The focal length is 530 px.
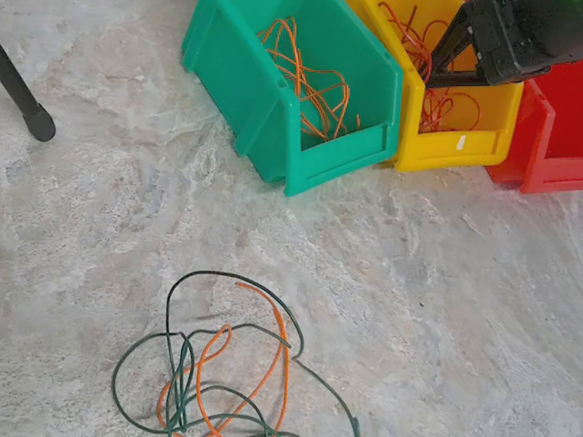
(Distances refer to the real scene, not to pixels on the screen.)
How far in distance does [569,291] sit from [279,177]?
0.891ft

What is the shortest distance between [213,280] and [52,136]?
151 mm

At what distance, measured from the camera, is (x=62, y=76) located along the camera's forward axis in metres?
0.387

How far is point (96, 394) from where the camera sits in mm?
294

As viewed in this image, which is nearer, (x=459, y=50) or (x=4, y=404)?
(x=4, y=404)

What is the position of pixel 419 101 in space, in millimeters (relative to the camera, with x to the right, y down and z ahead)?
(94, -87, 447)

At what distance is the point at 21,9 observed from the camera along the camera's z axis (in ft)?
1.307

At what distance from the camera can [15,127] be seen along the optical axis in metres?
0.346

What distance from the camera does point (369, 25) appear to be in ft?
1.557

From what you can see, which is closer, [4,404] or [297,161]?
[4,404]

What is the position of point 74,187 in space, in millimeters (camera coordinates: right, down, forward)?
(-152, -19, 347)

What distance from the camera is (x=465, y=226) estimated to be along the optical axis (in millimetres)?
508

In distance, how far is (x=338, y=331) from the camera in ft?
1.295

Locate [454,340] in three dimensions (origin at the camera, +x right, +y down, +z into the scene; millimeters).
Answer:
(112, 84, 440)

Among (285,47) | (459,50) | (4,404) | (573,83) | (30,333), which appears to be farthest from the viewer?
(573,83)

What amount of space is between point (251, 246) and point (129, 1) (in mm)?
248

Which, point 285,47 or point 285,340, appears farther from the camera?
point 285,47

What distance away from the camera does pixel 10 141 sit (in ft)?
1.116

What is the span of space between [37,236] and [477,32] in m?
0.352

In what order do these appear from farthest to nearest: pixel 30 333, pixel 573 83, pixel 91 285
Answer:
pixel 573 83
pixel 91 285
pixel 30 333

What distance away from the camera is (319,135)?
0.469m

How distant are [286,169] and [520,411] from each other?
9.08 inches
